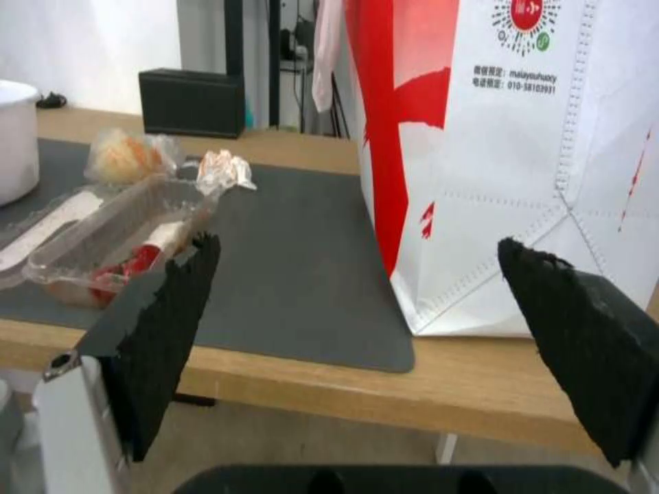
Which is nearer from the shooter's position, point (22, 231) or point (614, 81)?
point (614, 81)

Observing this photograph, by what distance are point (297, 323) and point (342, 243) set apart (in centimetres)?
13.8

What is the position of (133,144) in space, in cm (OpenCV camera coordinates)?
(-29.4, -11.5, 49.2)

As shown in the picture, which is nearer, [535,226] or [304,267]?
[535,226]

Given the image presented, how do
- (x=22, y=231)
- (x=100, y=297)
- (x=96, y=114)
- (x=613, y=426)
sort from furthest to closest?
(x=96, y=114) → (x=22, y=231) → (x=100, y=297) → (x=613, y=426)

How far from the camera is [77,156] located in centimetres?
57.7

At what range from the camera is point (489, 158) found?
0.24 m

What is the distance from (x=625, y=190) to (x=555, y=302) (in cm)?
21.5

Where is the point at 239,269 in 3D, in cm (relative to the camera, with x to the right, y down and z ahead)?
(-9.9, 1.8, 36.2)

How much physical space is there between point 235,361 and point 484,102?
234 mm

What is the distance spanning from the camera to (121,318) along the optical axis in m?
0.08

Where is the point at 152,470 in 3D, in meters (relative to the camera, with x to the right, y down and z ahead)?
(-0.546, 0.512, 1.012)

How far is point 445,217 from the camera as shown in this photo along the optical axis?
25.6 centimetres

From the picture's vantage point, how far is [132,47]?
81.7 centimetres

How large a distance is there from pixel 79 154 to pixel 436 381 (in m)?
0.65

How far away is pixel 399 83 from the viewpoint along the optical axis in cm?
26.1

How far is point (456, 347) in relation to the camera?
0.29 metres

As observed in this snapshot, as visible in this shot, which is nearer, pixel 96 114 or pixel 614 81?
pixel 614 81

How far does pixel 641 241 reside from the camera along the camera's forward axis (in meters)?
0.26

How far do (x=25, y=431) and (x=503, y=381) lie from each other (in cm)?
29.0

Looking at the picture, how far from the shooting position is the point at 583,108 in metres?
0.23

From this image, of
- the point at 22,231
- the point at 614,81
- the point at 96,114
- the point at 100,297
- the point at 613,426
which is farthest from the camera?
the point at 96,114

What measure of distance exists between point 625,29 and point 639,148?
6.3 cm
